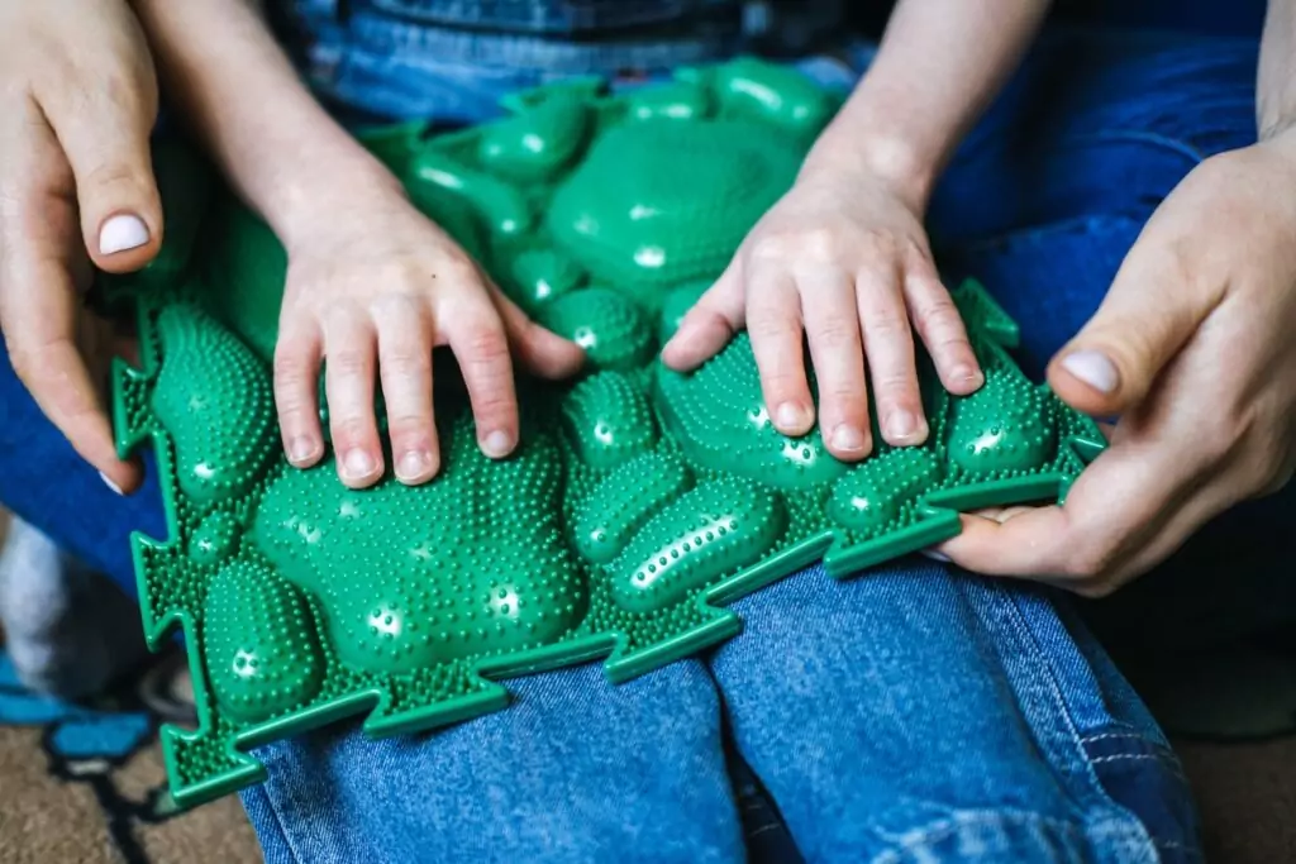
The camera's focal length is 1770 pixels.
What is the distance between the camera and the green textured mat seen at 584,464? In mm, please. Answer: Roughly 543 mm.
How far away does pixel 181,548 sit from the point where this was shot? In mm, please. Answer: About 515 mm from the camera.
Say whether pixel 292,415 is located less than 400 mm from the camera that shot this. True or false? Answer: False.
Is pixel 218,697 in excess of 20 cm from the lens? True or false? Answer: True.
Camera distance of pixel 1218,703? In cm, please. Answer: Around 70.1 cm.
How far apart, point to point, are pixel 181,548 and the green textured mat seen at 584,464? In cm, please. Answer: ~12.2 cm
